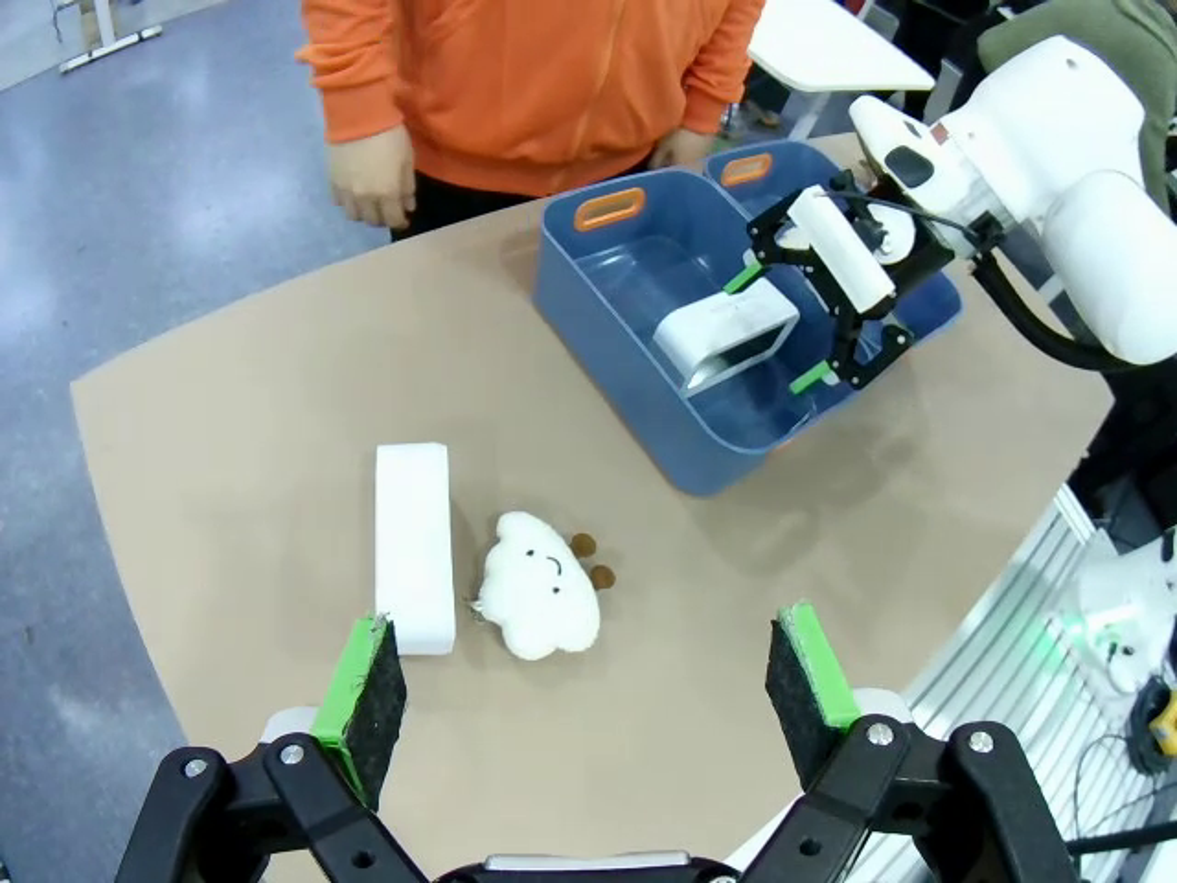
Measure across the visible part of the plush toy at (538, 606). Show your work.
Physical size ≈ 8.8 cm
Edge pixels: (522, 658), (560, 537)
Size in pixels = √((560 - 522)² + (658 - 537)²) = 127 px
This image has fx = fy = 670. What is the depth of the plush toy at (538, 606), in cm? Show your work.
Depth = focal length · physical size / size in pixels = 670 · 8.8 / 127 = 46.4 cm
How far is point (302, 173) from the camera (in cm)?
182.8
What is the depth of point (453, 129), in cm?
62.8
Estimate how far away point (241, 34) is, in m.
2.181
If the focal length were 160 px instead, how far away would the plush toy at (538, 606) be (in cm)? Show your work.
Depth = focal length · physical size / size in pixels = 160 · 8.8 / 127 = 11.1 cm
